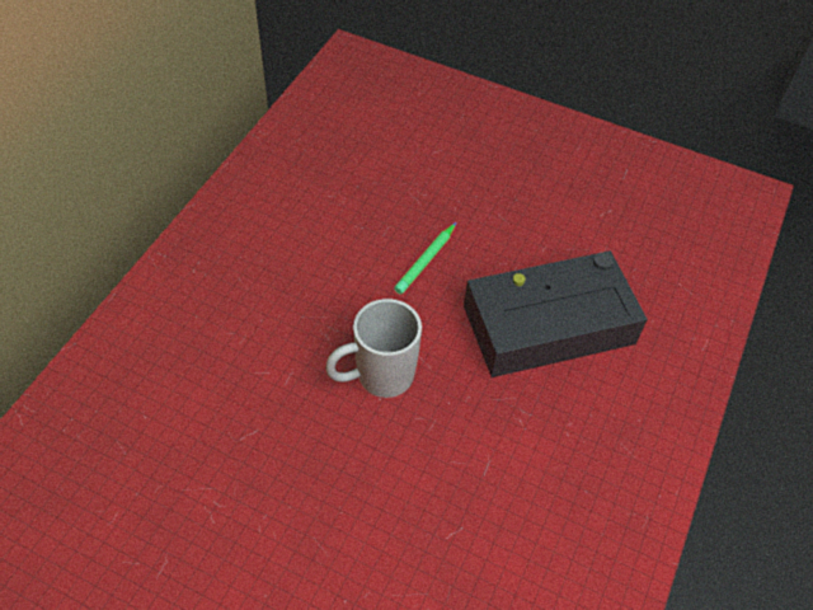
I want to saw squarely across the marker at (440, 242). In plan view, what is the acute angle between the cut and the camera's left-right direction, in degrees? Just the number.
31
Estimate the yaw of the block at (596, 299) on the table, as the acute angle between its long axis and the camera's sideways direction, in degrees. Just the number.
16
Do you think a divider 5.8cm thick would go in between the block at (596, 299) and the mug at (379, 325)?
yes
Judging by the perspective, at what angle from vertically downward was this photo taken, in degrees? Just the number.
35
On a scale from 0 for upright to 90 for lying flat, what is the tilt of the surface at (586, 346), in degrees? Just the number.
0
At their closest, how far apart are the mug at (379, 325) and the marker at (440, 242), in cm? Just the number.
8.1
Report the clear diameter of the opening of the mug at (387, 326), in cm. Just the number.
6.7
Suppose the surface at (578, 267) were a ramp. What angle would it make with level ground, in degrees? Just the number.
0
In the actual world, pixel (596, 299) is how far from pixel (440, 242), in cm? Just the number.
21.8
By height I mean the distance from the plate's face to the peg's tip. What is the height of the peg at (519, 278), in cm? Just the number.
0.7
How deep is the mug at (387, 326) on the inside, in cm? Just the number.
9.6
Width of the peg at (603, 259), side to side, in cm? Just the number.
2.3
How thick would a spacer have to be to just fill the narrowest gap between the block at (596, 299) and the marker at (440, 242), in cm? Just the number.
7.1
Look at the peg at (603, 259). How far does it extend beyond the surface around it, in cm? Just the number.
0.7
